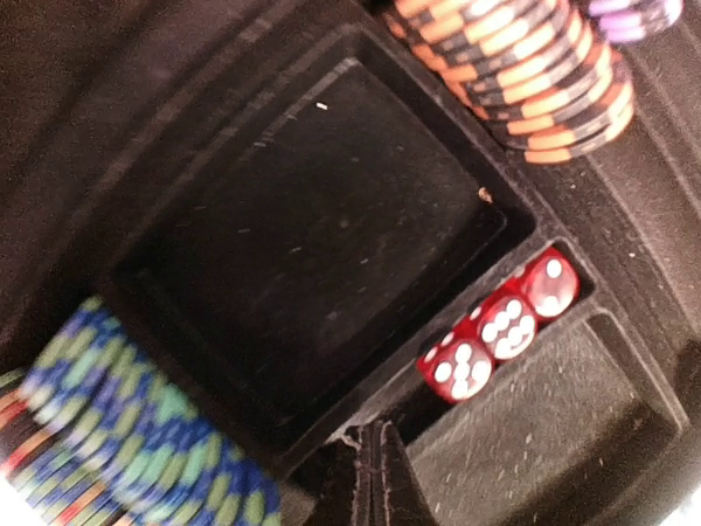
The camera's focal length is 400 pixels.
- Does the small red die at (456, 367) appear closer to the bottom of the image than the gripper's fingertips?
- No.
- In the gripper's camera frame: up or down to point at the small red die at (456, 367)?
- Up, in the camera frame.
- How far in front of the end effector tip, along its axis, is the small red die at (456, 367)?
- Looks like 0.011 m.
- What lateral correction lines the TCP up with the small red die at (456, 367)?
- For the small red die at (456, 367): 0.022 m to the right.
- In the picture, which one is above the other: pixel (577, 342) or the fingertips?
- Pixel (577, 342) appears above the fingertips in the picture.
